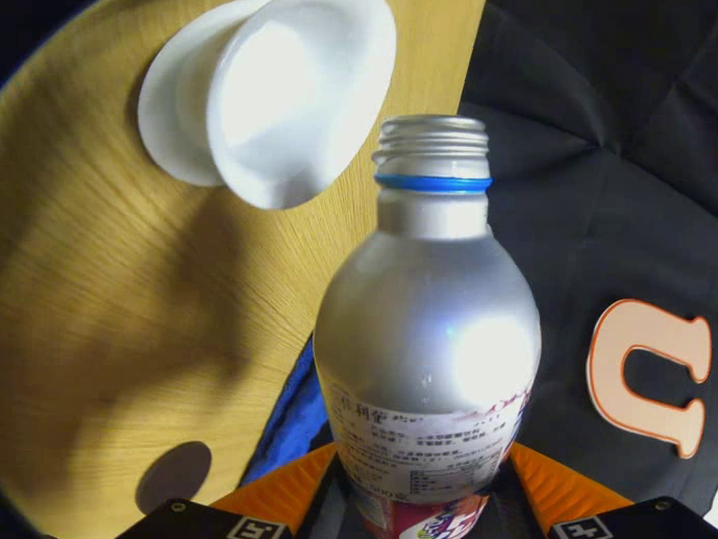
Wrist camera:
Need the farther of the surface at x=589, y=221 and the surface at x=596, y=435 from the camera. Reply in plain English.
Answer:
When the surface at x=589, y=221 and the surface at x=596, y=435 are compared by camera distance, the farther is the surface at x=589, y=221.
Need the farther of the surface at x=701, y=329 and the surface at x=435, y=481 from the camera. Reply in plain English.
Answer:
When the surface at x=701, y=329 and the surface at x=435, y=481 are compared by camera distance, the farther is the surface at x=701, y=329.
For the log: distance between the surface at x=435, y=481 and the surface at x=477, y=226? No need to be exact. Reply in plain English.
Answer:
Straight-line distance, the surface at x=435, y=481 to the surface at x=477, y=226: 8 cm.
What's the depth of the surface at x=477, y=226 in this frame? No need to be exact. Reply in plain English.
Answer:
The surface at x=477, y=226 sits 8 cm from the camera.
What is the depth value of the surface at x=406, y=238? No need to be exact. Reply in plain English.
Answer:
From the viewpoint of this photo, the surface at x=406, y=238 is 8 cm away.
